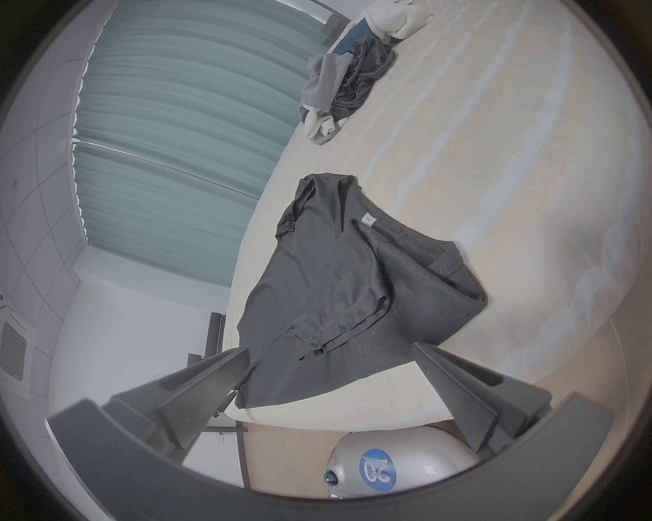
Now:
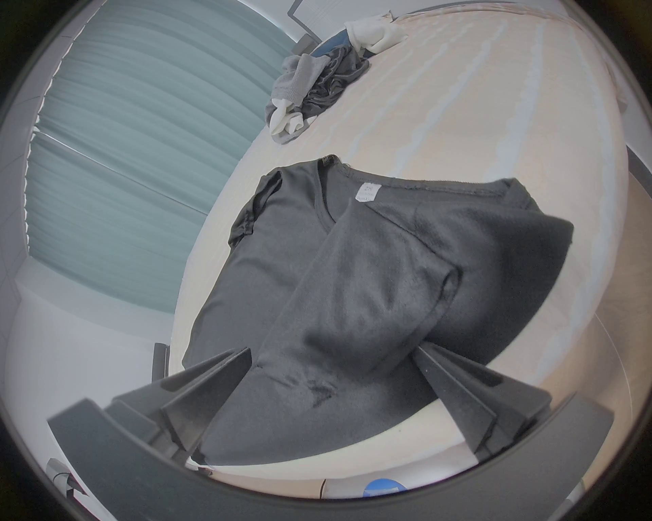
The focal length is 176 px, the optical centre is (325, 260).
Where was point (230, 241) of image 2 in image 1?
[277, 236]
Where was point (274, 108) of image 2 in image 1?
[306, 111]
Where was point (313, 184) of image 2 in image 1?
[336, 200]
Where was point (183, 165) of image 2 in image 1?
[232, 155]
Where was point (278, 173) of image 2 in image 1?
[312, 181]
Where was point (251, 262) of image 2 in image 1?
[291, 256]
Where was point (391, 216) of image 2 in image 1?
[375, 248]
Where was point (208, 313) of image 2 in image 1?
[259, 292]
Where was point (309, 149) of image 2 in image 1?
[339, 159]
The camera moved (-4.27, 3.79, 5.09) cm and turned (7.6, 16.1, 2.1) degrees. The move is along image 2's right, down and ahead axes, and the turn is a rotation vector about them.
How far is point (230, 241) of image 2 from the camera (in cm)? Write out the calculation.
Match in image 1: (277, 236)
Lens distortion: too large to triangulate
Depth by eye ≈ 31.7 cm
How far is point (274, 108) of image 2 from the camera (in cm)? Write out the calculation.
Match in image 1: (306, 111)
Lens distortion: too large to triangulate
Depth by eye ≈ 35.7 cm
